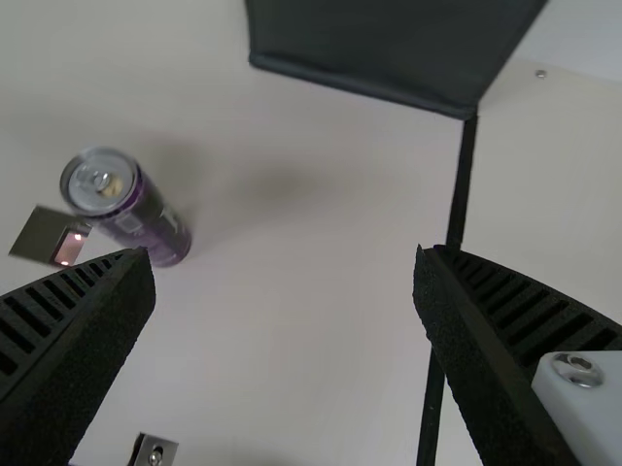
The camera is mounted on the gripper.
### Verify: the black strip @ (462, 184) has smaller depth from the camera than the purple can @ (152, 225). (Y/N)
N

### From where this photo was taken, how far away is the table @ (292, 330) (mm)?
387

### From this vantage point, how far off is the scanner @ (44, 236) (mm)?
406

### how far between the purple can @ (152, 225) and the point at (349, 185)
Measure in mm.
225

